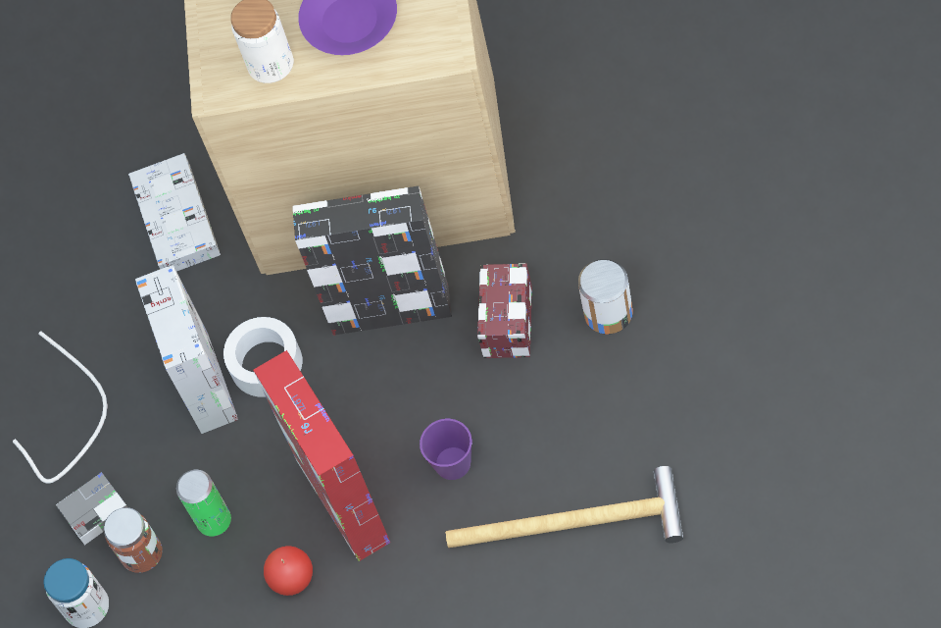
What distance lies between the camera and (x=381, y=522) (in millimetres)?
3430

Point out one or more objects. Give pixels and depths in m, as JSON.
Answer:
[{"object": "jar", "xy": [132, 540], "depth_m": 3.435}]

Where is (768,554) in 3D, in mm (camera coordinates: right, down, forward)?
(427, 345, 3414)

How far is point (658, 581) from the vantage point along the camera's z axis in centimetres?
341.7

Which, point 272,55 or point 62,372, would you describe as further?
point 62,372

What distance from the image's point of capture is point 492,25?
3.896 m

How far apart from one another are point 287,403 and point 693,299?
2.295ft

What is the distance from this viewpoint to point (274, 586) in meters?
3.441

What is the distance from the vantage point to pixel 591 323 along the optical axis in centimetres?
359.3

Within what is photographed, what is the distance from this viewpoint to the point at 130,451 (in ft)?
11.889

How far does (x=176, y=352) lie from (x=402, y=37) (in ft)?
1.830

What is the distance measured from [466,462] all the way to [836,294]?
0.618 meters

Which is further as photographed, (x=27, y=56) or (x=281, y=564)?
(x=27, y=56)

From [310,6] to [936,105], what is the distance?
1.021 meters

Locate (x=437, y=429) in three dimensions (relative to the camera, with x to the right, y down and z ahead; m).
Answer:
(-0.048, 0.169, 3.508)

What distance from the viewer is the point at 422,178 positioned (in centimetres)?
353.3

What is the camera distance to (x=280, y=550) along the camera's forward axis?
3450mm

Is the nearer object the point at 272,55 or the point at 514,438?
the point at 272,55
